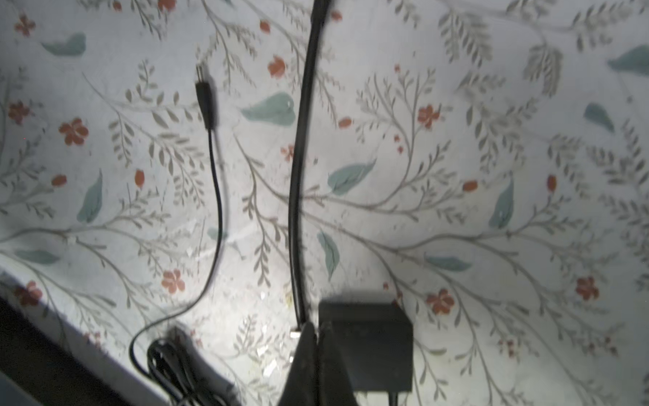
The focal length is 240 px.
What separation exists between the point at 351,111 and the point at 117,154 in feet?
0.477

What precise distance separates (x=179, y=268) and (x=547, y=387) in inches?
9.21

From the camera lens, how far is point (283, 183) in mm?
149

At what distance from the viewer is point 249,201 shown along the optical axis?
0.487 ft

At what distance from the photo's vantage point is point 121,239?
14.7 cm

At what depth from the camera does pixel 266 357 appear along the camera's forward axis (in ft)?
0.494

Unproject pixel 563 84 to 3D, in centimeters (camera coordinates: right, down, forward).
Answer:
(14.7, -6.9, 15.2)

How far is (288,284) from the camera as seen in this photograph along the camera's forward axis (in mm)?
150

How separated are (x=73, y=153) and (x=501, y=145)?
0.861 feet

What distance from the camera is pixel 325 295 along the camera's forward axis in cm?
15.1

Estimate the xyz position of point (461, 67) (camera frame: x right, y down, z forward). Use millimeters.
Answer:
(84, -78, 151)

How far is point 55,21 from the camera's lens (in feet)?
0.471

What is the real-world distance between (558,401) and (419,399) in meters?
0.084

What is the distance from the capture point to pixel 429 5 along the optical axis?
149 millimetres

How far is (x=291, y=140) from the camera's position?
149 millimetres

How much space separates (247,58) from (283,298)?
5.47 inches

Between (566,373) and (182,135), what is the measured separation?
0.271 m

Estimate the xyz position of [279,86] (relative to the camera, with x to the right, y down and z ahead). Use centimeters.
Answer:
(-2.8, -6.7, 14.8)
